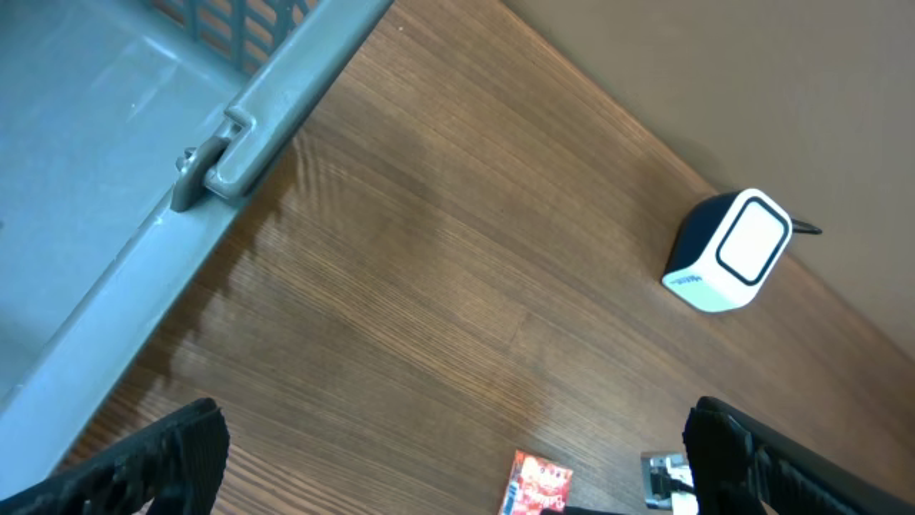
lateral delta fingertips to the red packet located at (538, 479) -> 0.075 metres right
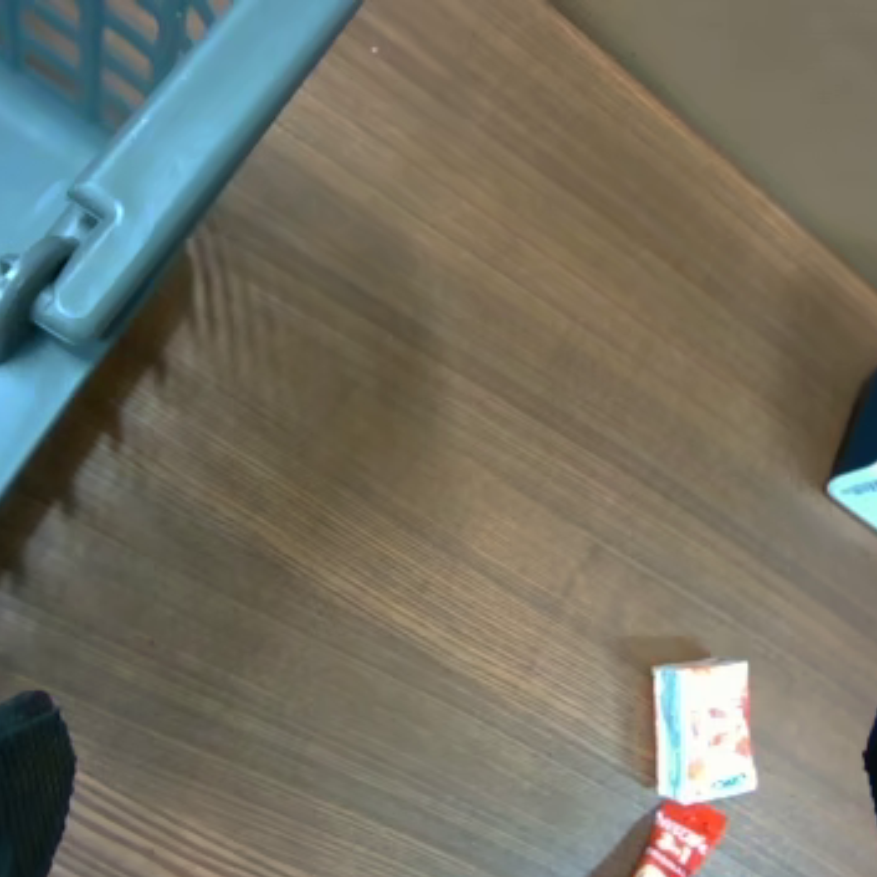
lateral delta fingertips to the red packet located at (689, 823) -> 0.118 metres right
